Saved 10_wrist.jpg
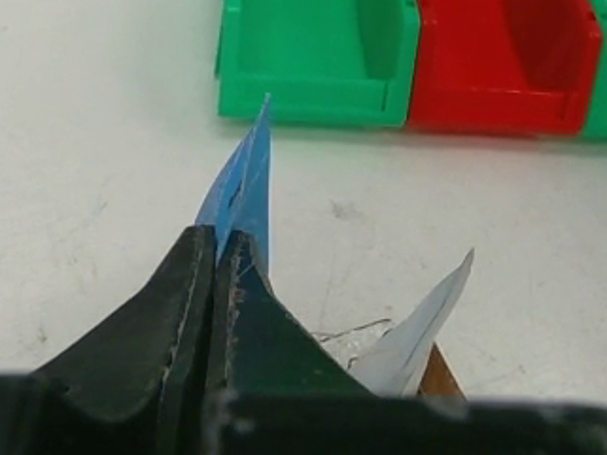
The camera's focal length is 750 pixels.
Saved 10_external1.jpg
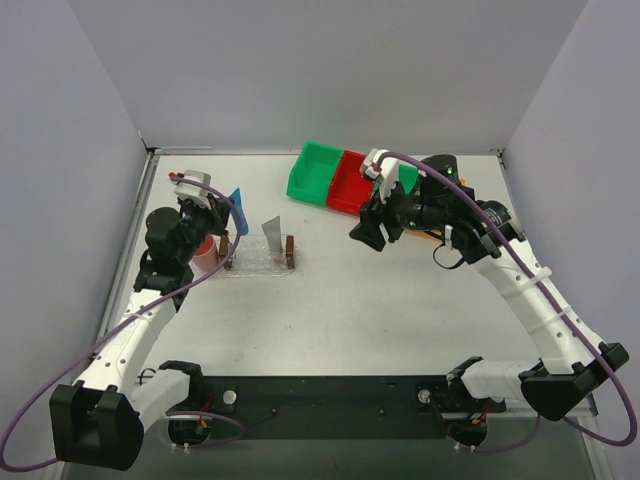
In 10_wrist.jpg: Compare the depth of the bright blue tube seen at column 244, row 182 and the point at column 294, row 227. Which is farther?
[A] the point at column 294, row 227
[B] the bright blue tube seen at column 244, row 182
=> A
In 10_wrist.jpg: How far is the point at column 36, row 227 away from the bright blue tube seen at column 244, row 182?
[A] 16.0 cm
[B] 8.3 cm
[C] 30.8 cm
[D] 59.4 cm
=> C
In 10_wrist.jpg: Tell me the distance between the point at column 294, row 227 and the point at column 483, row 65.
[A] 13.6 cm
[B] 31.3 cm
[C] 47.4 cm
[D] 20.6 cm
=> D
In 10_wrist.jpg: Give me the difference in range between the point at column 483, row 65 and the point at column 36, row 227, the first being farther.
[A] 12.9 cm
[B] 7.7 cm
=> A
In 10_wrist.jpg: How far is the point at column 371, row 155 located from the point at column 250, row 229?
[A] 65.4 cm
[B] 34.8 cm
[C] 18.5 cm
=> B
